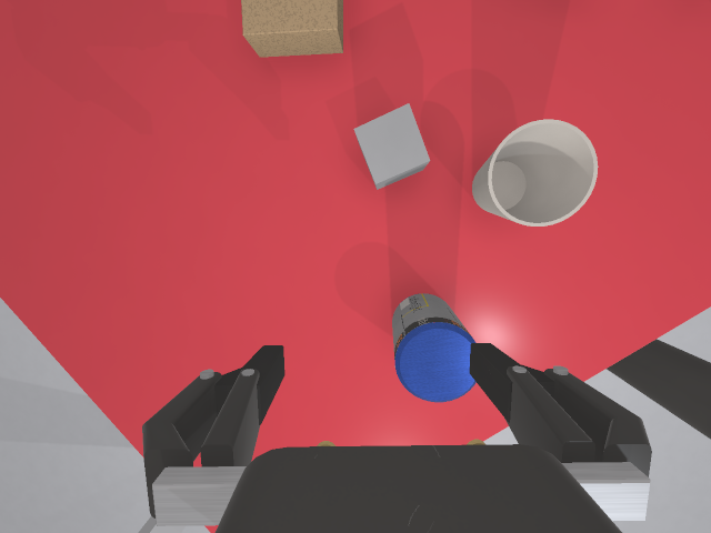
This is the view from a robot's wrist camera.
What's the distance to the cup located at (538, 174) from the camera position (inches)?
Answer: Somewhere near 12.0 inches.
What's the distance from my viewpoint to the cube located at (392, 147) (inches)?
Answer: 11.2 inches, roughly.
What distance is the can located at (431, 349) from the camera at (inches)?
Answer: 10.0 inches from the camera.
Which has more distance from the camera: point (100, 222) or point (552, 11)?
Answer: The more distant is point (100, 222).
Please tell me the depth of point (543, 49) as seen from the camera. [inches]
Answer: 12.1 inches from the camera.
Compared with point (582, 309), is point (33, 381) closer to the camera? Return a boolean.
Answer: False
What depth does the camera see point (446, 131) at (inches)?
Answer: It's about 13.0 inches away.
i need the depth for point (2, 343)
[inches]
Answer: 60.0 inches or so.
